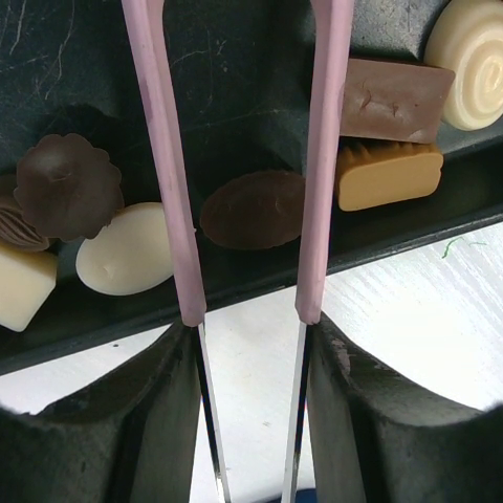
During a left-to-right gripper sweep in the camera's view, is the white square reached before or after the gripper's present spot? before
If the image is split into two equal columns numbered 0 and 1 from the left, which holds the white square, column 1 or column 0? column 0
